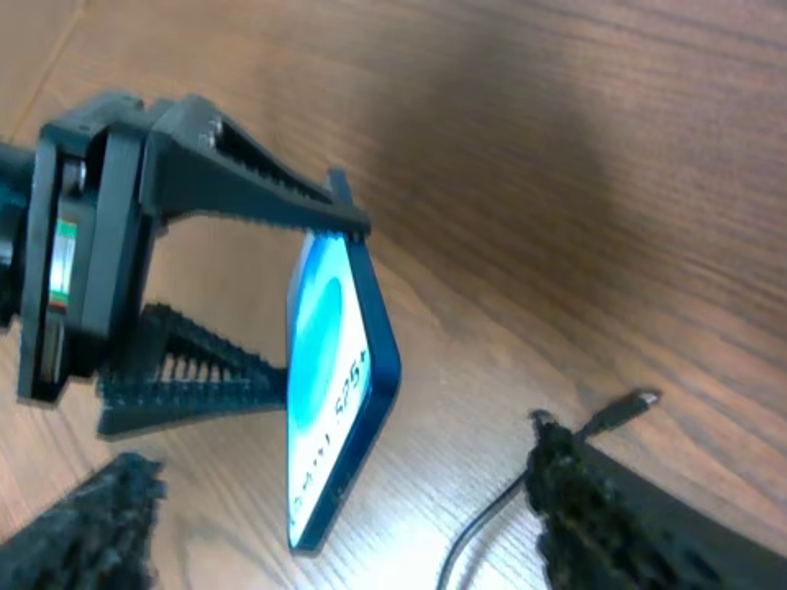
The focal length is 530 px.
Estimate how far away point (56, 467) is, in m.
0.470
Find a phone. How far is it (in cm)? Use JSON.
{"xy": [343, 379], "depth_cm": 14.0}
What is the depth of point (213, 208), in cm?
15.4
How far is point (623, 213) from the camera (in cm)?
27.4
